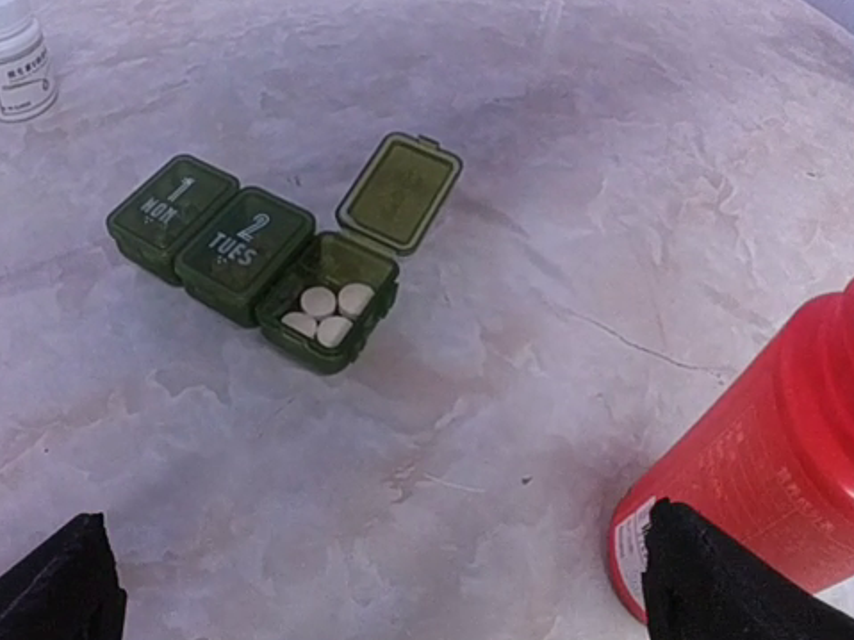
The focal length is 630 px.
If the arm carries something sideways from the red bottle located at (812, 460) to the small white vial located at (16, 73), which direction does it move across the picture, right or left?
Left.

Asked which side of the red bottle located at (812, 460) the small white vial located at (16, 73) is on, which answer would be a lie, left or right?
Right.

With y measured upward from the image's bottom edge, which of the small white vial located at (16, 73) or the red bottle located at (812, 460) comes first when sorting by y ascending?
The red bottle.

